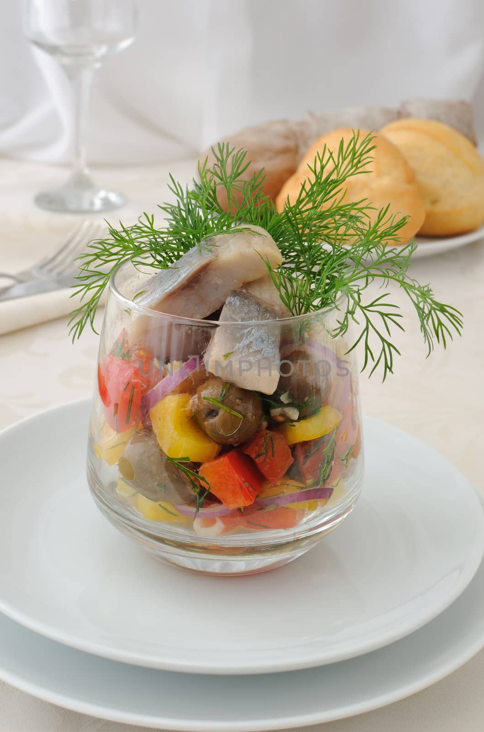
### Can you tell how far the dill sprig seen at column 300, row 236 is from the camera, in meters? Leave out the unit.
0.399

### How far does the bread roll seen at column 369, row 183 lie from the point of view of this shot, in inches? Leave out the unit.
27.9

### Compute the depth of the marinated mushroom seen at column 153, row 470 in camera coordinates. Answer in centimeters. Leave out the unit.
36.2

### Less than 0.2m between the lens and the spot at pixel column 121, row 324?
No

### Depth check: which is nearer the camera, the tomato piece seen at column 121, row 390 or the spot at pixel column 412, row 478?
tomato piece seen at column 121, row 390

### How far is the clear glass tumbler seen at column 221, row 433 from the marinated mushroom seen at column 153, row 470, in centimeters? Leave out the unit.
2.6

